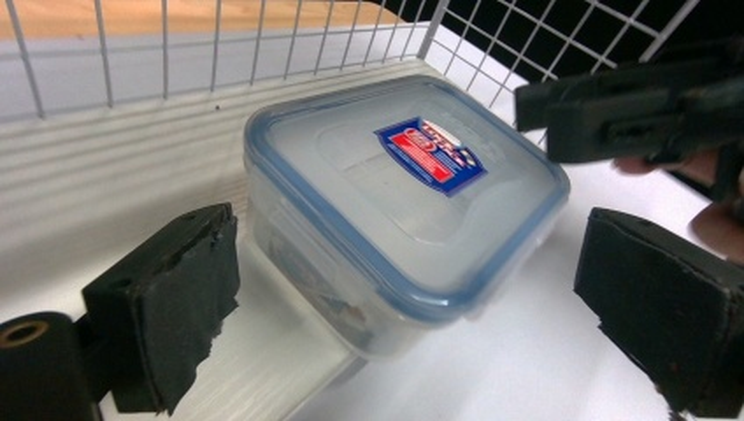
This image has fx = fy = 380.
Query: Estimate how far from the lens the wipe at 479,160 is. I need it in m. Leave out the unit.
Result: Not in frame.
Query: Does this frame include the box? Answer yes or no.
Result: Yes.
